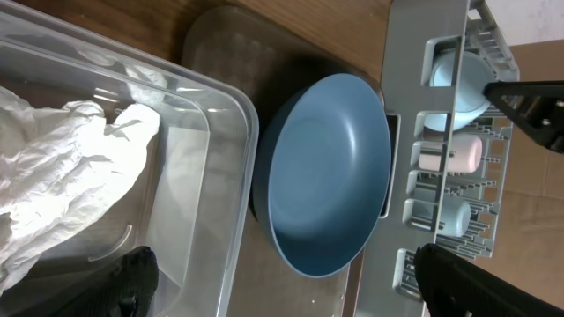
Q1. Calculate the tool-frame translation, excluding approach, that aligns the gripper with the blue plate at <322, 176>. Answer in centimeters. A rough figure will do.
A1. Right: 5 cm, down: 10 cm.

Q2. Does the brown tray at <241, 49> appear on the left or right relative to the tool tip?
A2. Left.

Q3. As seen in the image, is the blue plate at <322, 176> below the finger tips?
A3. No.

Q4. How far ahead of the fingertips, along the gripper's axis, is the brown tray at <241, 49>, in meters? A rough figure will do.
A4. 0.19 m.

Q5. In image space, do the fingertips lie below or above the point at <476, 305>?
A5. Above.

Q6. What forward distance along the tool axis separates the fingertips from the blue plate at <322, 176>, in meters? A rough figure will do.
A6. 0.22 m.

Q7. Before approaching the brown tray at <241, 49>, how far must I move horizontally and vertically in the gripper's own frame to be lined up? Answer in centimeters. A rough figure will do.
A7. Left: 4 cm, up: 5 cm.

